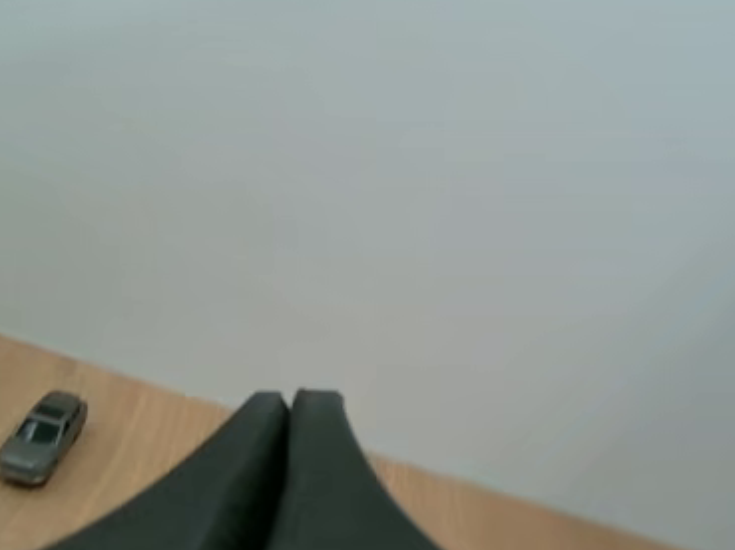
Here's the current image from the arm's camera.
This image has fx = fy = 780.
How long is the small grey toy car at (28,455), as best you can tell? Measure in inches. 2 inches
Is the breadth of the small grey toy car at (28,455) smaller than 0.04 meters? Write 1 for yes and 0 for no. 1
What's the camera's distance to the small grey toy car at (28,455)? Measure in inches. 15 inches
